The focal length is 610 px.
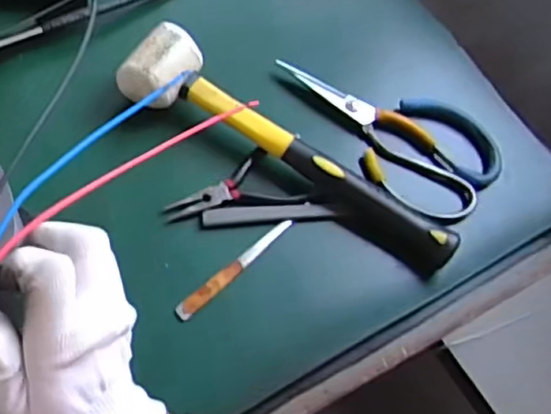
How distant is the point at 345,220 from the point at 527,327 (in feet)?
1.165

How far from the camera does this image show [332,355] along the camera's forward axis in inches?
18.18

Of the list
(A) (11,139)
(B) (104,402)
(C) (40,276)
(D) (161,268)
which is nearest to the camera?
(C) (40,276)

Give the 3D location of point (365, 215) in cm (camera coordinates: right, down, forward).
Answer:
(6.4, 0.6, 48.7)

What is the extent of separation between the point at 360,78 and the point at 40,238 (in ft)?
1.290

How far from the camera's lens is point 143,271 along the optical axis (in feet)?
1.437

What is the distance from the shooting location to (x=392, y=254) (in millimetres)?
497

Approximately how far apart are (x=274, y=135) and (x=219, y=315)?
0.145 metres

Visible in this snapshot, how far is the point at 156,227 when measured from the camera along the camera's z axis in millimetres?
452

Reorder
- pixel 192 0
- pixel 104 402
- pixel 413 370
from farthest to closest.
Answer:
pixel 413 370, pixel 192 0, pixel 104 402

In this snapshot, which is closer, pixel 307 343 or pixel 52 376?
pixel 52 376

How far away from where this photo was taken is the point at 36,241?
276 millimetres

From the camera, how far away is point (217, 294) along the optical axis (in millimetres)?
448

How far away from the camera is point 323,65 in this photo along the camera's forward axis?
0.597m

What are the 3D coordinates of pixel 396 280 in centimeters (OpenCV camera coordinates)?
(8.6, 5.5, 49.5)

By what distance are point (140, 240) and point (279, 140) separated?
133 mm

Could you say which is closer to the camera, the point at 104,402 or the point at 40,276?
the point at 40,276

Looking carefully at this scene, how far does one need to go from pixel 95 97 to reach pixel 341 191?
8.76 inches

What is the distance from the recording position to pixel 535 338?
76.1 centimetres

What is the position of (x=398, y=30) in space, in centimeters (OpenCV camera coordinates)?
(10.3, -15.7, 57.2)

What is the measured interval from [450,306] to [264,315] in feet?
0.473

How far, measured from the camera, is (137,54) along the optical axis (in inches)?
18.45

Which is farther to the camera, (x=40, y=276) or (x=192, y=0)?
(x=192, y=0)
